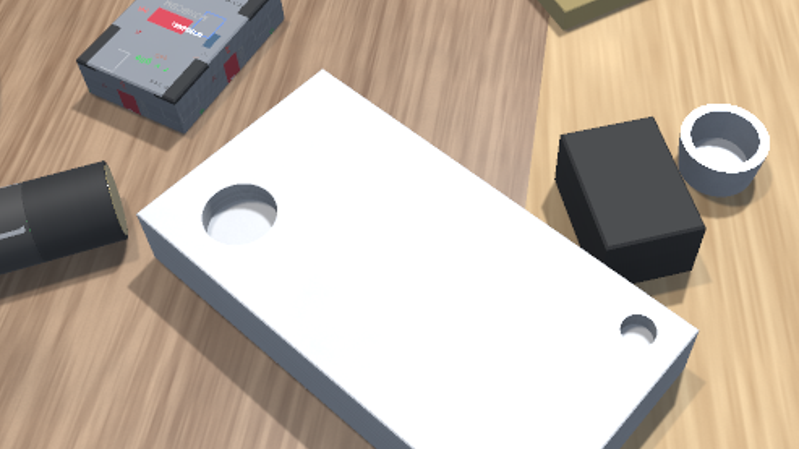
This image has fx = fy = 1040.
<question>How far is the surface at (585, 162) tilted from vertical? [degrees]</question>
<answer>89 degrees</answer>
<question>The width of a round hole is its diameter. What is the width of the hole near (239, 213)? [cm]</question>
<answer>2.9 cm</answer>
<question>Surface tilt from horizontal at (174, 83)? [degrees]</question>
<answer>1 degree</answer>
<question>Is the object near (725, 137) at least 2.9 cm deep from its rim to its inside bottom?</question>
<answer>No</answer>
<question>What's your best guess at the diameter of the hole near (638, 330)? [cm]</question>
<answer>1.3 cm</answer>
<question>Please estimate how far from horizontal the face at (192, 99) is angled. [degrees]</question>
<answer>90 degrees</answer>
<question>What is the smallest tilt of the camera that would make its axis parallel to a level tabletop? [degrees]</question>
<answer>56 degrees</answer>
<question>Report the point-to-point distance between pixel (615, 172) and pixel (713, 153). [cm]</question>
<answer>6.6 cm</answer>
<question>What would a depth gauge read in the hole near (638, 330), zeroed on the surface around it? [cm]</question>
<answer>0.8 cm</answer>
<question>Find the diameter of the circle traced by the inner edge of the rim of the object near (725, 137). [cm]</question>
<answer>2.9 cm</answer>
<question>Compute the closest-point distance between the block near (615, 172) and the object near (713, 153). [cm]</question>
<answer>1.2 cm</answer>
